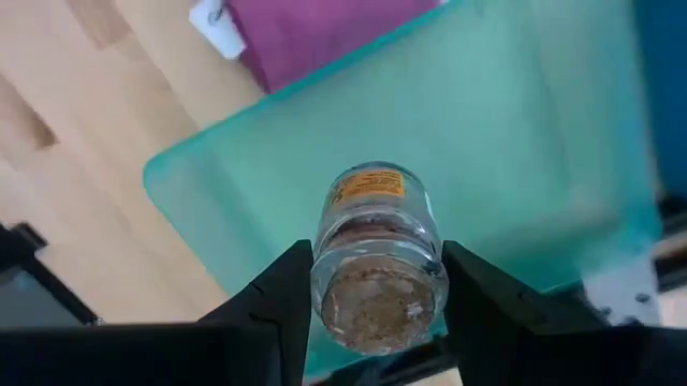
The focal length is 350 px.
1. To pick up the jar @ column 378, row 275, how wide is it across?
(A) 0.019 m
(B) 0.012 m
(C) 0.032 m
(C)
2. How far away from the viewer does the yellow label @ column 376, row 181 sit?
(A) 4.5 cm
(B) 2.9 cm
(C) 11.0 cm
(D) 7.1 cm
(C)
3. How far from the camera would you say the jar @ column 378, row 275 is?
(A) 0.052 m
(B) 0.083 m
(B)
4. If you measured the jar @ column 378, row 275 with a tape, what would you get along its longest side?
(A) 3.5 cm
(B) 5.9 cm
(B)
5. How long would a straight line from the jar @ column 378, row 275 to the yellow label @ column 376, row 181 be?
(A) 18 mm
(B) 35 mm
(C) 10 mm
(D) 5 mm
(B)
